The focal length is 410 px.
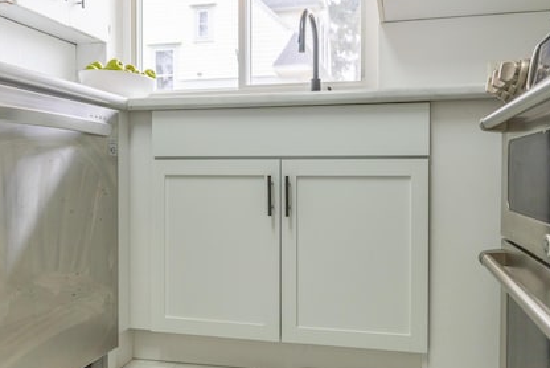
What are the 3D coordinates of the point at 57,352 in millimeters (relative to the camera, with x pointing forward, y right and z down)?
(1247, -618, 484)

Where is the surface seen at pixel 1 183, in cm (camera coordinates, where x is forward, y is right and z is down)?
(109, -67, 0)

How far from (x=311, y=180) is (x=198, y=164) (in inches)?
16.2

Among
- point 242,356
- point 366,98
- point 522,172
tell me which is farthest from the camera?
point 242,356

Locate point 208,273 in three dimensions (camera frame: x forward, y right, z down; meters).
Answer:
(1.49, -0.23, 0.32)

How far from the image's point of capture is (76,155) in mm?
1326

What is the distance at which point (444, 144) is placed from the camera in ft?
4.19

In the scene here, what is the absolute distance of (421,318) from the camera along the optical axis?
1.28 meters

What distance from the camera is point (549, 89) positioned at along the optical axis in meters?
0.56

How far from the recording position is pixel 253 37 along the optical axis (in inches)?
79.5

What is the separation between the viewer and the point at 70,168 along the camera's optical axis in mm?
1306

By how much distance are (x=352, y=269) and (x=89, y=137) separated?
0.95 metres

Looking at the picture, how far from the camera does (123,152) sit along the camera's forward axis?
1.58 meters

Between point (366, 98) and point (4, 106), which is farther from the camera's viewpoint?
point (366, 98)

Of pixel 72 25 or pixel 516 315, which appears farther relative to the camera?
pixel 72 25

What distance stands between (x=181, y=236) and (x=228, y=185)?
0.84ft

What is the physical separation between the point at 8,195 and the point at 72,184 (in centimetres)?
21

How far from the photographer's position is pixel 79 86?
133cm

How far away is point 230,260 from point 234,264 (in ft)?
0.07

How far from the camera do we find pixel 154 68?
219 cm

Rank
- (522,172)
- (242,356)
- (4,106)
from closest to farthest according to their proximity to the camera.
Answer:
(522,172) → (4,106) → (242,356)

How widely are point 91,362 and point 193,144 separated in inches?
30.5
